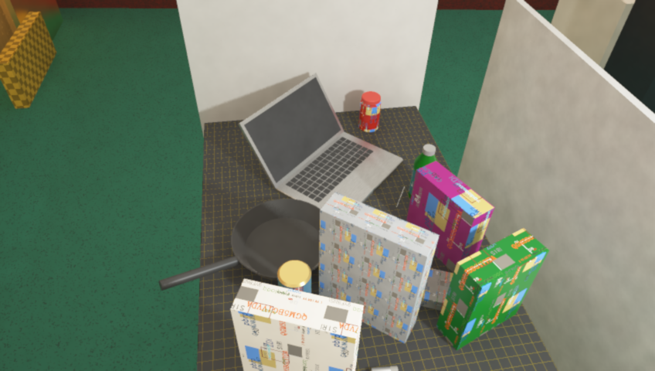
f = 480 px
Next, the distance between the spot at [491, 304] and the jar seen at [369, 111].
Answer:
70.7 centimetres
How far into the scene is the box seen at [436, 289], counting from the camera?
Answer:
101.9 centimetres
How far do you reckon the box seen at [436, 289] is from the spot at [344, 282]?
Answer:
21.7 centimetres
From the camera, how far is the jar seen at [369, 111]?
Answer:
140.9 centimetres
Depth-wise, how much farther is the spot at [566, 45] than the spot at [505, 287]?
Answer:
29.0 centimetres
